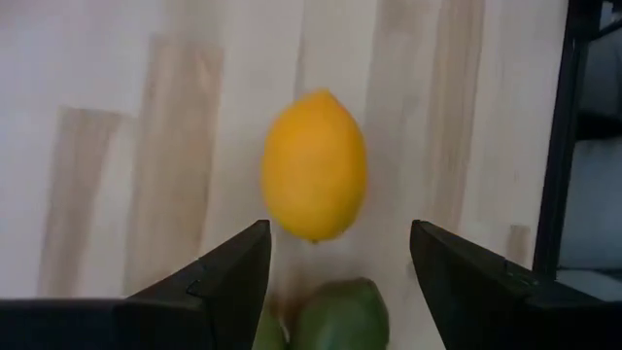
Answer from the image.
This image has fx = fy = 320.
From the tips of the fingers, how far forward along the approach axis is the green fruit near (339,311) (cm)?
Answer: 3.4
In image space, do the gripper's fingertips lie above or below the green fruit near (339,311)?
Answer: above
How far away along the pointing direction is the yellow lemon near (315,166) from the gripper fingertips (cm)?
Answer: 4.1
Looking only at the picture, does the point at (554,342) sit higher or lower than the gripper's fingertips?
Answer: lower
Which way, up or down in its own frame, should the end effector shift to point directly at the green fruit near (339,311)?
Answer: down
